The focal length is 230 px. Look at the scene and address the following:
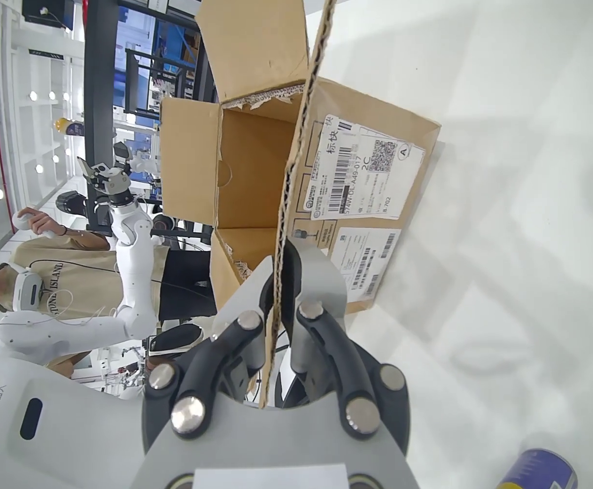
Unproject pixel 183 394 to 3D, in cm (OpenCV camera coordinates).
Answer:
(-3.1, 4.1, 6.2)

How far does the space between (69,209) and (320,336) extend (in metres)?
1.95

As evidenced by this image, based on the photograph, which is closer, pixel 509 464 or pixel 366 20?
pixel 509 464

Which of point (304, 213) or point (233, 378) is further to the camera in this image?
point (304, 213)

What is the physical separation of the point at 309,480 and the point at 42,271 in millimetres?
1230

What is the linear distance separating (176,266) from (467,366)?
103.5 cm

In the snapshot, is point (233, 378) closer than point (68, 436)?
Yes

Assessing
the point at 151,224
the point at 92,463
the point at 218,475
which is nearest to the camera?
the point at 218,475

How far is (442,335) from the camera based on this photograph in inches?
9.88

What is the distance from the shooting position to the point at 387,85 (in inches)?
12.50

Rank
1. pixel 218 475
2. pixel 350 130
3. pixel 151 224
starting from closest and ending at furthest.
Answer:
pixel 218 475
pixel 350 130
pixel 151 224

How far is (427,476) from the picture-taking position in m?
0.25

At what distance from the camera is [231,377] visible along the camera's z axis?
0.07m

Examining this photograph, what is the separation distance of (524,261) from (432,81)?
0.22 meters

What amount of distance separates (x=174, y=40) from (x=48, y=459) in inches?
149.24

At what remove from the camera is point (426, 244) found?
0.881ft

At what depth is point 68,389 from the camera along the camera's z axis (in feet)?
1.30

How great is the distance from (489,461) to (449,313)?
0.14 meters

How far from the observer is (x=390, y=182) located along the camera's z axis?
0.784ft

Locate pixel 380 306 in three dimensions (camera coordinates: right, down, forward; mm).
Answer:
(112, 85, 321)

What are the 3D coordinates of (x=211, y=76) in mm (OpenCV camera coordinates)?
(-272, -536, 717)

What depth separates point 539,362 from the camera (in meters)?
0.18

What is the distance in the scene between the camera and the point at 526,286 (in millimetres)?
192
